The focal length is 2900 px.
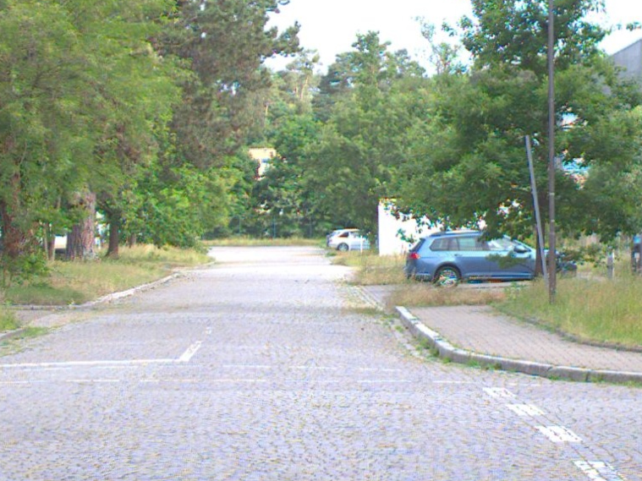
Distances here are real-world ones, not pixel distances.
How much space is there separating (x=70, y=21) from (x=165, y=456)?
38681 mm

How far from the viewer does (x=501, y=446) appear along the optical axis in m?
18.9

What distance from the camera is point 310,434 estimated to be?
66.5ft

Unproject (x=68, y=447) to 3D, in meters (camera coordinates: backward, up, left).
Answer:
(-18.91, -1.34, 1.65)

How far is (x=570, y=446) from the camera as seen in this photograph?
19.2m

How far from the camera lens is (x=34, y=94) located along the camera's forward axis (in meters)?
56.5

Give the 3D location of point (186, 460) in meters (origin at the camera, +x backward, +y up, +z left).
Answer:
(-18.03, -1.36, 0.84)

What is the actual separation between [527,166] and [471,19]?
501 centimetres

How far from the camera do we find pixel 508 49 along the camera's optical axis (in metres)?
56.0

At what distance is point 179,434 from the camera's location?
67.0 ft

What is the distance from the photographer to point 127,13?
56.9 m

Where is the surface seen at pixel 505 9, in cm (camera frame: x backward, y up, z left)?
(-5494, 434, -350)

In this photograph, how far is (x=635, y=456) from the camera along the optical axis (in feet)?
60.0

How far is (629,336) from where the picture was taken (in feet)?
113
